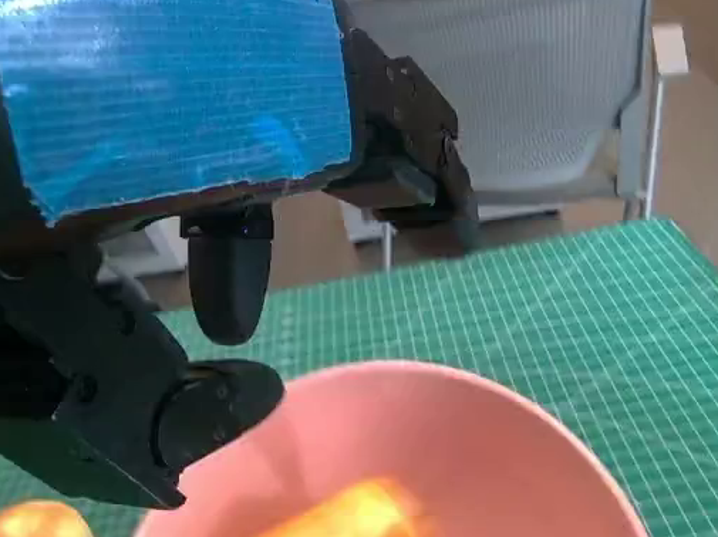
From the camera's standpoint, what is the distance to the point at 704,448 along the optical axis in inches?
12.12

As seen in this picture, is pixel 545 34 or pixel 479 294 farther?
pixel 545 34

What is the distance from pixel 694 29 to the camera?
2587 mm

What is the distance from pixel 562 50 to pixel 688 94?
5.341ft

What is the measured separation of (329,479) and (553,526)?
10.7cm

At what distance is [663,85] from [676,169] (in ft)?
3.117

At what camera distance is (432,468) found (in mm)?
273

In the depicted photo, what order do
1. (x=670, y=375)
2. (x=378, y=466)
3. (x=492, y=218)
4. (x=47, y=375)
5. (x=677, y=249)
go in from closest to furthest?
(x=47, y=375), (x=378, y=466), (x=670, y=375), (x=677, y=249), (x=492, y=218)

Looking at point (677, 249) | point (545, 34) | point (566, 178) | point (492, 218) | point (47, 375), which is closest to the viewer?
point (47, 375)

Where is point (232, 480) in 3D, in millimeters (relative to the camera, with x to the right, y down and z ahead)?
(-59, 99, 257)

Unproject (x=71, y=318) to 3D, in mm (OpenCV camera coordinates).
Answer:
(-43, 7, 82)

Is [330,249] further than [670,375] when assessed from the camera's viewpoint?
Yes

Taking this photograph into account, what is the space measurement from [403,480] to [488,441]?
53mm

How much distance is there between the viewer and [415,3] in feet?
2.759

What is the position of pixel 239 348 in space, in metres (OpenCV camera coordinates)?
(-0.094, 0.063, 0.436)

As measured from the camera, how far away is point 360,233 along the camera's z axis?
5.674 feet

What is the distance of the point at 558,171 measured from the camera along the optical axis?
0.991 metres

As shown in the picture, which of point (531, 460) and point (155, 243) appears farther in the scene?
point (155, 243)

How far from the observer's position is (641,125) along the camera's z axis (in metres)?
0.931

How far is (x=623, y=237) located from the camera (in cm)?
45.3

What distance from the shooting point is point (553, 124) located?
0.934m

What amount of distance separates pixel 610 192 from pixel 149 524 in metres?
1.011

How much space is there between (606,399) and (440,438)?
13.5 centimetres
